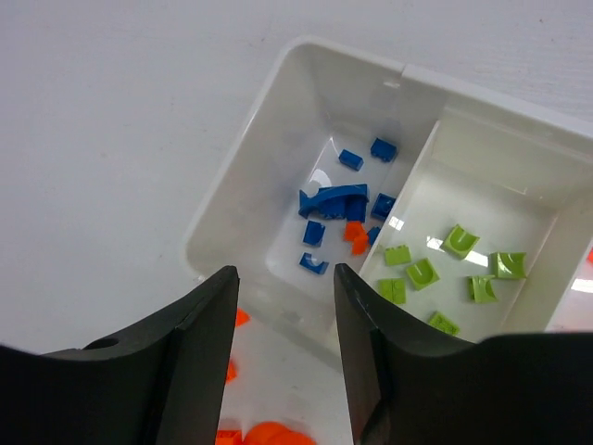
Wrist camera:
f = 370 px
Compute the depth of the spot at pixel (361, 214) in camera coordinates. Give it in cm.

25.3 centimetres.

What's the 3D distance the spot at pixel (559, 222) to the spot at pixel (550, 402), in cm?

22.5 centimetres.

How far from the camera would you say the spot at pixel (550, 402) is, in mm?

30 millimetres.

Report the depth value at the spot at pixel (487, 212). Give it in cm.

23.6 centimetres.

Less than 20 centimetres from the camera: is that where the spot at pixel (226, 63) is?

No.

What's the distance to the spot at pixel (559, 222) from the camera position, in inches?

8.3 inches.

